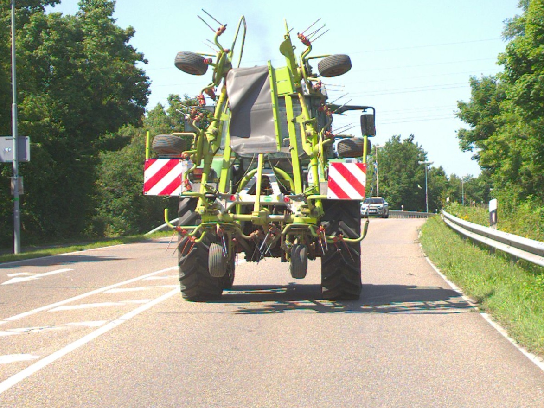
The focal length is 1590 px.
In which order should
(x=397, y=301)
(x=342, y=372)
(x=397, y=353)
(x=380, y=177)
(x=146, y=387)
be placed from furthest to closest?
(x=397, y=301)
(x=380, y=177)
(x=397, y=353)
(x=342, y=372)
(x=146, y=387)

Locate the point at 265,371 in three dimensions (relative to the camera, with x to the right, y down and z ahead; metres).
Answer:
(-0.05, 1.32, 12.62)

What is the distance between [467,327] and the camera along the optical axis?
16.4m

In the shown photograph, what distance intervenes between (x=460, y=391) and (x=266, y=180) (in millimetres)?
6942

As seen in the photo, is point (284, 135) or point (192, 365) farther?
point (284, 135)

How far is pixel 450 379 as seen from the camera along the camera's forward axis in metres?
12.0

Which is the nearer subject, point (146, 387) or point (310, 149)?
point (146, 387)

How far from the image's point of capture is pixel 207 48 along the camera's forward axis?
1857 centimetres

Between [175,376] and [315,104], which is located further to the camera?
[315,104]

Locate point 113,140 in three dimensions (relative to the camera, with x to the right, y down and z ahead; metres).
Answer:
(-6.43, -2.58, 64.93)

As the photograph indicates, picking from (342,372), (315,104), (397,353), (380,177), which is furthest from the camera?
(315,104)

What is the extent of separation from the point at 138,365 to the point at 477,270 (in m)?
11.6

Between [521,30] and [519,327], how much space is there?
32006 millimetres

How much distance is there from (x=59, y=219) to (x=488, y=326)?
4395 cm

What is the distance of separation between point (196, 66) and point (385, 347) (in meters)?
5.56

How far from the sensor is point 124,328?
54.0 ft

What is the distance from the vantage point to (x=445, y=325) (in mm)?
16550

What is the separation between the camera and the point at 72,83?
203 ft

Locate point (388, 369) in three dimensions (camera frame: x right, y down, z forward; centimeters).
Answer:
(94, 131, 1269)

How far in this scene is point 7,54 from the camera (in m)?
45.8

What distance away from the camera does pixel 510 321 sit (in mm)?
16885

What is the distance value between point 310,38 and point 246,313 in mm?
3217

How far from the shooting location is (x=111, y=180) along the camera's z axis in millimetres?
65687
